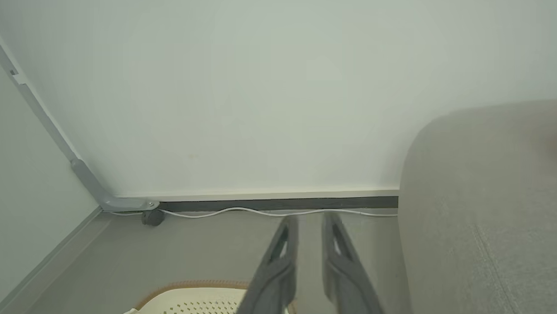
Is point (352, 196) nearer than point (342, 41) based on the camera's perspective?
No

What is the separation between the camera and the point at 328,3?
57.0 cm

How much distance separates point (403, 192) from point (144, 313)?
20.88 inches

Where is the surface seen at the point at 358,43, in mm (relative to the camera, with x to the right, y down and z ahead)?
(166, -236, 593)

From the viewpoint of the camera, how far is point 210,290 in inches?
19.26

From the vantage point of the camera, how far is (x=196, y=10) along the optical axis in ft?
2.10

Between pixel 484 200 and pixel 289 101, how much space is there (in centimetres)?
50.5

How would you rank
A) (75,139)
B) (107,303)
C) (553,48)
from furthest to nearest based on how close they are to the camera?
(75,139), (107,303), (553,48)

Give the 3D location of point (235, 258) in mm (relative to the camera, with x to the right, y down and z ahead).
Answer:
(-121, 281, 740)

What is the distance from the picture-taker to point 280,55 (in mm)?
646

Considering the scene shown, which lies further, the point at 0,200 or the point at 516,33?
the point at 0,200

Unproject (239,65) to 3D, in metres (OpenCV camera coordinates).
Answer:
(-0.088, -0.209, 0.681)

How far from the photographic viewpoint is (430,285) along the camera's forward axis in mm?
295

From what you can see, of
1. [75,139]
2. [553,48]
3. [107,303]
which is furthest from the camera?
[75,139]

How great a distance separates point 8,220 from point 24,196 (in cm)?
7.3

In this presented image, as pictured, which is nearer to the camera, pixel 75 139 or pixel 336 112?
pixel 336 112

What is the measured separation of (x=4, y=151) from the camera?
749 millimetres

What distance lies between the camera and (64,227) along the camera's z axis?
0.86 metres

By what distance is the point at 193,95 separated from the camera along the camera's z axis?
749mm

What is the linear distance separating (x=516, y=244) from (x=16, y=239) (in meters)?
1.06

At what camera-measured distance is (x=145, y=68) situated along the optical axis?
0.74m

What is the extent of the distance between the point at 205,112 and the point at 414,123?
536 mm

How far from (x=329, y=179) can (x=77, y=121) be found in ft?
2.51
